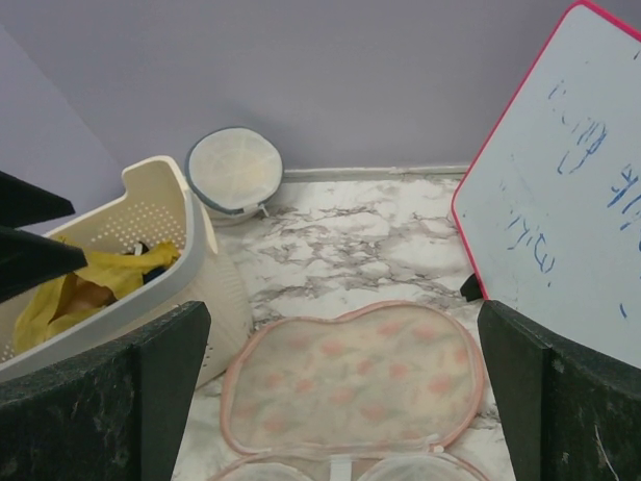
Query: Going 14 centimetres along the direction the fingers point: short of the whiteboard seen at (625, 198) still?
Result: Yes.
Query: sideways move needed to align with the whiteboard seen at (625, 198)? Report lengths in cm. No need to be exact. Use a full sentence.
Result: The off-center distance of the whiteboard seen at (625, 198) from the gripper centerline is 23 centimetres right.
